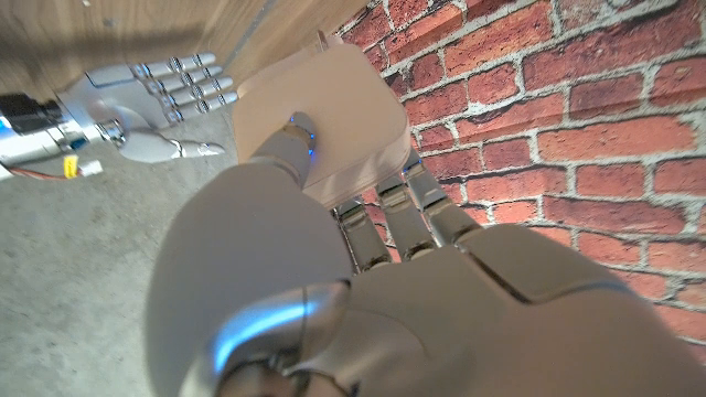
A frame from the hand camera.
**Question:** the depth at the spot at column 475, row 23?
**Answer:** Estimated at 46.2 centimeters.

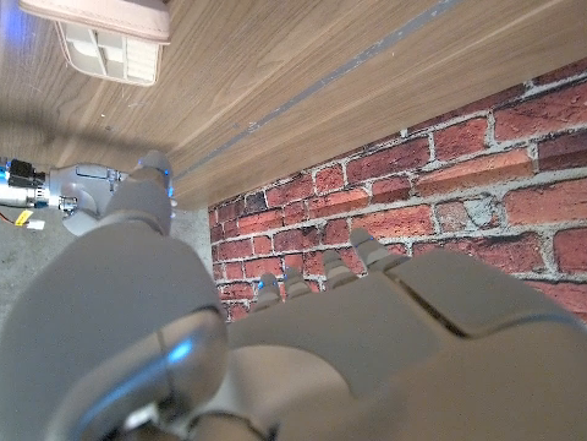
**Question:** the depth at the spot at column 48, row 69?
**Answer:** Estimated at 32.9 centimeters.

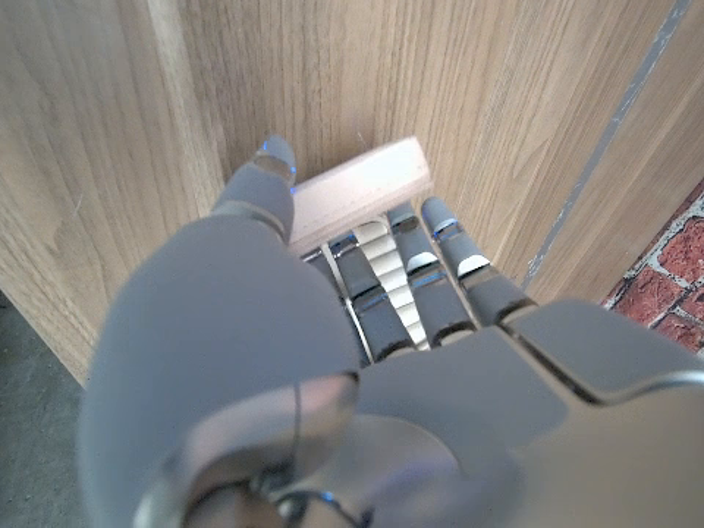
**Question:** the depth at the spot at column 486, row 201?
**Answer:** Estimated at 29.3 centimeters.

